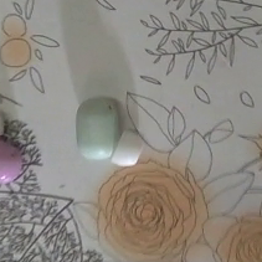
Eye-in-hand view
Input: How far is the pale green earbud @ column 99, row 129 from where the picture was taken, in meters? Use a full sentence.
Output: The camera sees the pale green earbud @ column 99, row 129 at a depth of 0.167 meters.
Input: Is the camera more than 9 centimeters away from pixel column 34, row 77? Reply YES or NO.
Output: YES
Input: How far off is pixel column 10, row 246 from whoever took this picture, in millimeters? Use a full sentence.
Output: Seen from the camera, pixel column 10, row 246 lies at a depth of 191 millimeters.
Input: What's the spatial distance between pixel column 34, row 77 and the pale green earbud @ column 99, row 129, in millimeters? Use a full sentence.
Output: Pixel column 34, row 77 and the pale green earbud @ column 99, row 129 sit about 36 millimeters from each other.
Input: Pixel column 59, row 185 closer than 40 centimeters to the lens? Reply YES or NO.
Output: YES
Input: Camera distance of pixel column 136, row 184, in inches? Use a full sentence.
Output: The range from the camera to pixel column 136, row 184 is 7.1 inches.
